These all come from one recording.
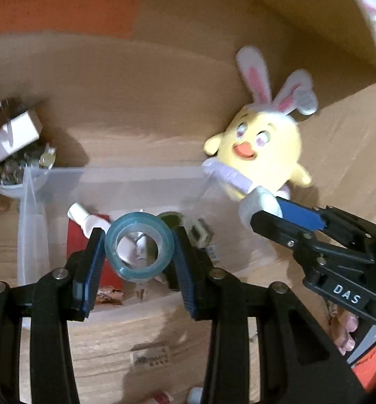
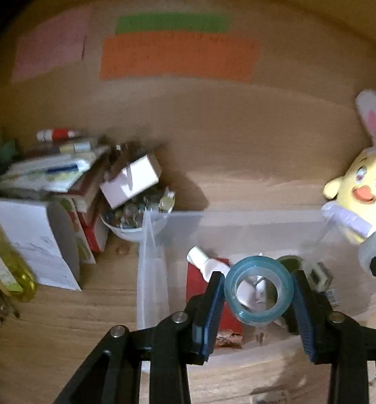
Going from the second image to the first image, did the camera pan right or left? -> right
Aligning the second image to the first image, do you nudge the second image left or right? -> left
